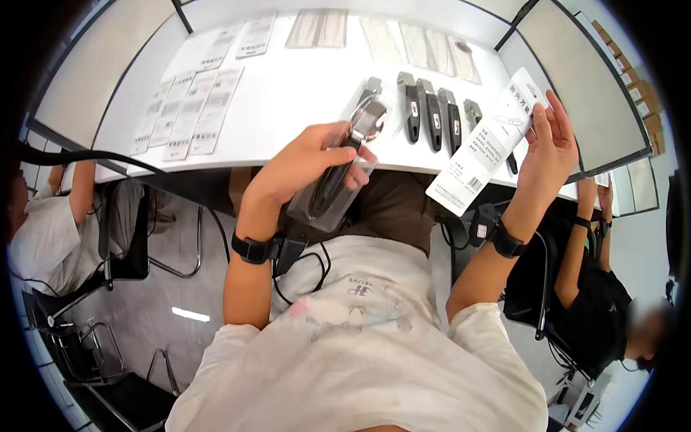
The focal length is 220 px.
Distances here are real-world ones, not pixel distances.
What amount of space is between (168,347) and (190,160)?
4.173 feet

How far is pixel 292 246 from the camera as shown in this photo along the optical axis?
29.1 centimetres

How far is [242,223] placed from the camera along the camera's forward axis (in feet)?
0.833

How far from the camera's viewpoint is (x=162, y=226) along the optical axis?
904 mm

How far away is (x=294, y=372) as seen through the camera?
0.214 m

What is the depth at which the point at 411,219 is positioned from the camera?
48.7 centimetres

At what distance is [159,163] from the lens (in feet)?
1.031

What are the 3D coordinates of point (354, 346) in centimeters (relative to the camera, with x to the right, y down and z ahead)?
(1.2, 15.6, 25.6)

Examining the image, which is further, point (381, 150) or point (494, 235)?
point (381, 150)

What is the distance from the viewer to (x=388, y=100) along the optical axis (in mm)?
359

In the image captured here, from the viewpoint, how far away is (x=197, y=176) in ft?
3.544

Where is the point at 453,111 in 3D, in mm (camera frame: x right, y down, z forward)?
(205, -217, 344)

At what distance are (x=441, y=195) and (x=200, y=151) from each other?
405 mm

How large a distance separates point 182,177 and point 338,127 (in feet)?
4.228

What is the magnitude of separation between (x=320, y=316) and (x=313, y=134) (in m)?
0.285

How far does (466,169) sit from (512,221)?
10.4 centimetres

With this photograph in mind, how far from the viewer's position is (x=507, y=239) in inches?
9.92

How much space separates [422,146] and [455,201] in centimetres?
14.4

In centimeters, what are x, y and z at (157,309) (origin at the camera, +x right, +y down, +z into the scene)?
(-117.5, 52.5, 92.9)
